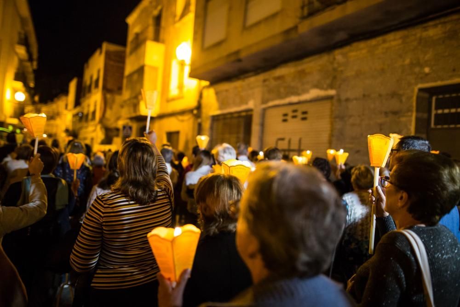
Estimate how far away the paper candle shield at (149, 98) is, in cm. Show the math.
Endpoints: (148, 90), (148, 110)
Real span ≈ 24.8 cm
Apparent span = 110 - 90 = 20 px
Focal length ≈ 320 px
Distance = focal length * real span / apparent span = 320 * 24.8 / 20 = 396.8 cm
